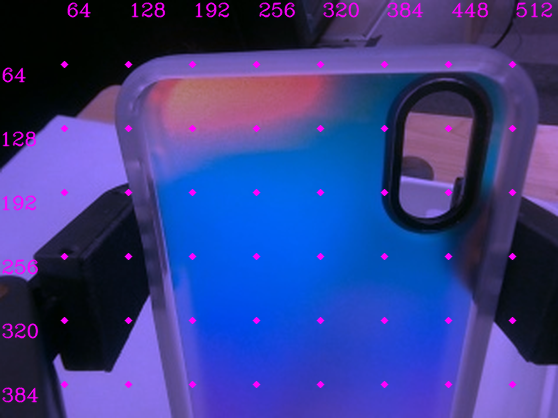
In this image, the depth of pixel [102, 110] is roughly 612mm.
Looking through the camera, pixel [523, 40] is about 1344mm away.
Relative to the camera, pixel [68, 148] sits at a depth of 537mm.
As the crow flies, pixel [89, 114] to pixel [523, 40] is 1458mm.
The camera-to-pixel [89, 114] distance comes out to 618mm.
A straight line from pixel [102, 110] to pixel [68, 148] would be 106mm long.
